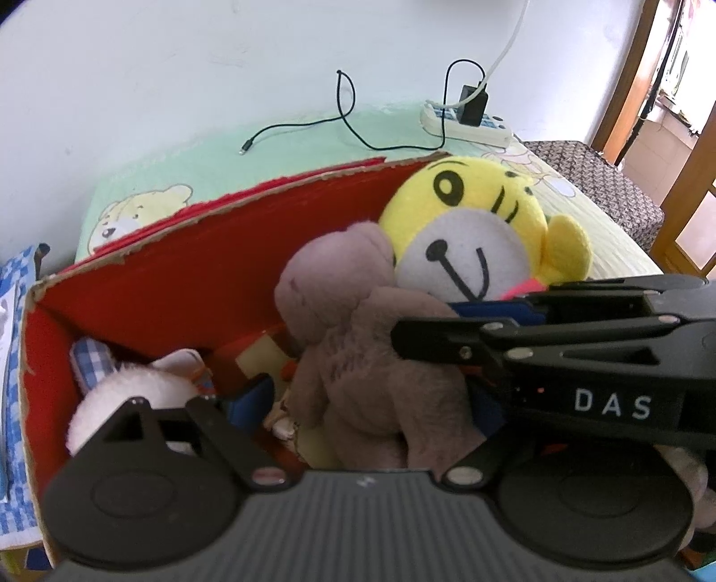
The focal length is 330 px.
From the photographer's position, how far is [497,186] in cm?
15.2

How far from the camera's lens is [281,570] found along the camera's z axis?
1.29 inches

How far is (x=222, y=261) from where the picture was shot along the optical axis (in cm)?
18.7

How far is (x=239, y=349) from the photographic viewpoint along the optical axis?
23.9 cm

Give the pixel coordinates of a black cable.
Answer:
(342,116)

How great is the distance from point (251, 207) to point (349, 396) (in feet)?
0.37

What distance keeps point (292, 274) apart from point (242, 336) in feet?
0.36

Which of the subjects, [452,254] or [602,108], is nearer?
[452,254]

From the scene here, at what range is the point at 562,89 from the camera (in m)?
0.79

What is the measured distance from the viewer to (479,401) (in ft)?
0.41

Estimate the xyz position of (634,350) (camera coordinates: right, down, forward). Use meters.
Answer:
(0.069, 0.014, 0.065)

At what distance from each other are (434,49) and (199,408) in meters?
0.72

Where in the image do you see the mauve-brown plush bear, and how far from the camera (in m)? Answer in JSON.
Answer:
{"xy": [358, 357], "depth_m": 0.148}

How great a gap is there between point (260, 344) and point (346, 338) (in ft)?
0.29

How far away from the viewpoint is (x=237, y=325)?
235 millimetres

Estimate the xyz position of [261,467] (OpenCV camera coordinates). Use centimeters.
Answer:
(-2.3, 3.6, 6.1)

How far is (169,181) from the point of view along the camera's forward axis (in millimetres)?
389

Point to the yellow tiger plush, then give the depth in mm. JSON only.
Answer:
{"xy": [470, 224], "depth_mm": 158}

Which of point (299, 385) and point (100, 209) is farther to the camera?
point (100, 209)

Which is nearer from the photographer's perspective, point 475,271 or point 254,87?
point 475,271

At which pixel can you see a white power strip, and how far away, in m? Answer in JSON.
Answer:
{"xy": [477, 134], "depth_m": 0.526}

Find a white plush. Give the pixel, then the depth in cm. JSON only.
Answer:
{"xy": [147, 382], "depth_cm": 12.3}

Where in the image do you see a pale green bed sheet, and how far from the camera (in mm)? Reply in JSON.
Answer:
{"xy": [313, 134], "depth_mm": 493}
